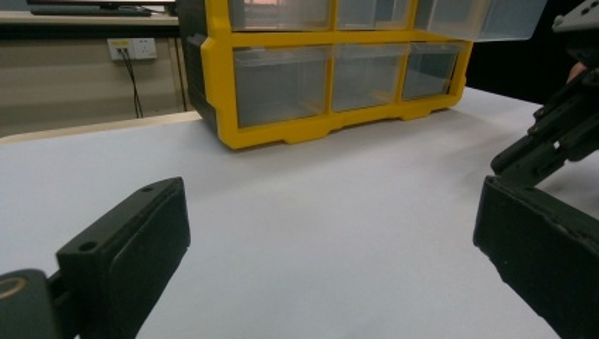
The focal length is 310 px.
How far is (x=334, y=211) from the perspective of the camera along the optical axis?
0.817 feet

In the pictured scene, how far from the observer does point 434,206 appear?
10.20 inches

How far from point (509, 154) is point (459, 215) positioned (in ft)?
0.221

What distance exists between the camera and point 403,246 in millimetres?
215

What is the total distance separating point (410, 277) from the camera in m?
0.190

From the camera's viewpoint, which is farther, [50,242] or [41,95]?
[41,95]

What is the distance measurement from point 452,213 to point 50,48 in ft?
6.294

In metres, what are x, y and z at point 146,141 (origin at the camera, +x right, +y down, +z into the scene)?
(-0.179, -0.032, 0.356)

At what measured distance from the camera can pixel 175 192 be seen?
0.087 metres

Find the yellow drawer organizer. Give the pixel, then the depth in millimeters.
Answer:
(317, 78), 356 millimeters

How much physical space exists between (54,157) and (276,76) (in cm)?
24.5

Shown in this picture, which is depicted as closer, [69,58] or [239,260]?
[239,260]

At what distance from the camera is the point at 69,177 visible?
0.281 meters

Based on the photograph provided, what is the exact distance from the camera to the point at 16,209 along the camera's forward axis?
0.238 meters

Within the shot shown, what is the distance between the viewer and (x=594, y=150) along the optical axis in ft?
0.702

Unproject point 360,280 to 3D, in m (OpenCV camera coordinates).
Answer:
(0.037, 0.068, 0.187)

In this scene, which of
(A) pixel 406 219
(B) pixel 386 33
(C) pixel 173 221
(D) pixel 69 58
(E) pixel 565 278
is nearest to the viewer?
(E) pixel 565 278

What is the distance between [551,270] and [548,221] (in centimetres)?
1.0
